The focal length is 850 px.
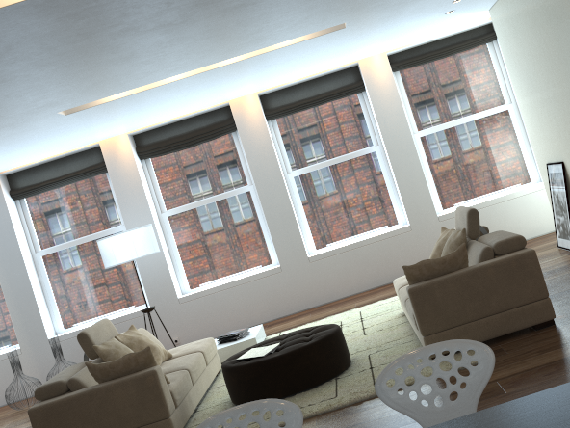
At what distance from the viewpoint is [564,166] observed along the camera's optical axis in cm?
923

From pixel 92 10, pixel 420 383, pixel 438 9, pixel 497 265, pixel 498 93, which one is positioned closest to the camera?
pixel 420 383

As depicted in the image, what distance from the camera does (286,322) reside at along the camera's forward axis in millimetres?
11093

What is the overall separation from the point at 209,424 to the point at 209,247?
8991 mm

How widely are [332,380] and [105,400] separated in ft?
5.70

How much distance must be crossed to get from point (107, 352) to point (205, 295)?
173 inches

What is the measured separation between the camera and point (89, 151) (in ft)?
39.5

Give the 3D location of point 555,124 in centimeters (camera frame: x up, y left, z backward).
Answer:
(97, -294, -909)

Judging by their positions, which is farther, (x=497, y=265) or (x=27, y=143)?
(x=27, y=143)

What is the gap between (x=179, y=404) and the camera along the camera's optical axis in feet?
22.4

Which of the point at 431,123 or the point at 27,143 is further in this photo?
the point at 431,123

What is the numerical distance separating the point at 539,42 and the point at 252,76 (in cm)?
331

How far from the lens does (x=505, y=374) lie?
545cm

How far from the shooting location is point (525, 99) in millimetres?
10015

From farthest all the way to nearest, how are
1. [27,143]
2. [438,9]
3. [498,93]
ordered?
[498,93] → [27,143] → [438,9]

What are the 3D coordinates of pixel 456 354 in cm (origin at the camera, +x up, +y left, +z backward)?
(-104, -128, -632)

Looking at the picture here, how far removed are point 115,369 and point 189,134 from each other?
577cm

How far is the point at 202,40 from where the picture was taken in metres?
7.23

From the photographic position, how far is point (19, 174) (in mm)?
12093

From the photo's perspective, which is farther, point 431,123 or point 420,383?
point 431,123

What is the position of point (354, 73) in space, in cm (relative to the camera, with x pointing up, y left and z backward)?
(195, -97, -1178)

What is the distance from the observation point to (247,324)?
11.7m

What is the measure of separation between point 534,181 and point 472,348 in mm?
9223
